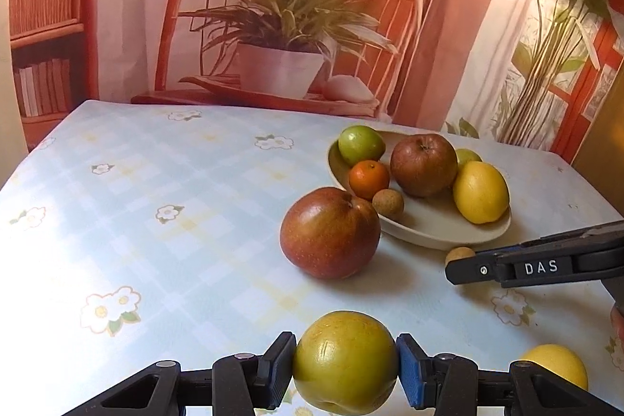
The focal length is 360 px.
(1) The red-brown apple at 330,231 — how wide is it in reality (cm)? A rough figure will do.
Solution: 6 cm
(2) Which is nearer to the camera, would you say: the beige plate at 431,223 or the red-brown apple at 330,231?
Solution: the red-brown apple
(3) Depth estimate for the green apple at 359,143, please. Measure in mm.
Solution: 341 mm
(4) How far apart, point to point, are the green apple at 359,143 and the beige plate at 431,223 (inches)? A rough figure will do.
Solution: 4 in
